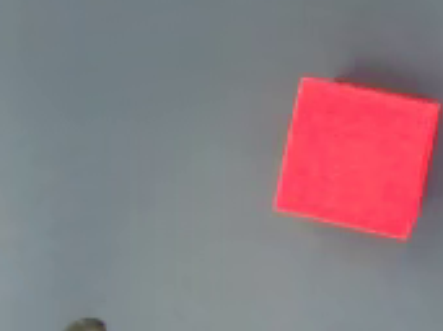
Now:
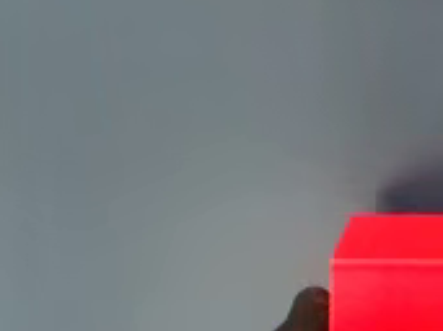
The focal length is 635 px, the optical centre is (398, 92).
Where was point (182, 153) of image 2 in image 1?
[206, 43]
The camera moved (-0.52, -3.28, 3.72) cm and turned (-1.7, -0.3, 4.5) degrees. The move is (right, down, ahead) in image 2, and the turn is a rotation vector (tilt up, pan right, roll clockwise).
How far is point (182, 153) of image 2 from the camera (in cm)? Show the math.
In image 1: (206, 43)
Lens distortion: small
With the camera's turn undone = (206, 43) rotated by (1.7, 0.3, -4.5) degrees = (205, 39)
Parallax in y = 39 - 153 = -114 px
Pixels from centre = 39 - 92 = -53 px
Depth = (focal length · move down - pixels from centre · move ahead) / parallax = (635 · (-3.28) - (-53) · 3.72) / (-114) = (-2082.8 - (-197.16)) / (-114) = -1885.64 / (-114) = 16.5 cm
